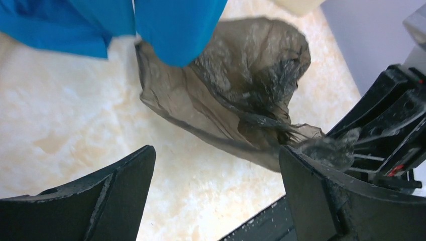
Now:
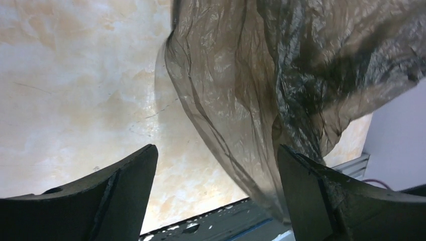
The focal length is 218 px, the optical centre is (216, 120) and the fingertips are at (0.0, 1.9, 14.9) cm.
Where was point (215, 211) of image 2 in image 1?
[240, 228]
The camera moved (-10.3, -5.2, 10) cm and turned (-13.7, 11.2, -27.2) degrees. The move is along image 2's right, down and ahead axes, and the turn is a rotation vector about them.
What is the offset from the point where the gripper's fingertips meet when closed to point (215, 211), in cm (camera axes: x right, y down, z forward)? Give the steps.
In image 1: (240, 228)
Lens distortion: small
Without the rotation = (240, 228) rotated by (13.7, -11.2, 27.2) degrees = (161, 161)
Parallax in x = 161 - 215 = -54 px
Pixels from centre = 161 - 216 = -55 px
Depth = (focal length * move right - pixels from centre * move ahead) / parallax = (218 * (-10.3) - (-55) * 10) / (-54) = (-2245.4 - (-550)) / (-54) = -1695.4 / (-54) = 31.4 cm
Right of the camera ~ -0.1 cm
Down from the camera ~ 13.3 cm
Offset = (right, down, depth) - fingertips = (-0.1, 13.3, 31.4) - (0.0, 1.9, 14.9) = (-0.1, 11.4, 16.5) cm
Would the fingertips close on that exact spot? no
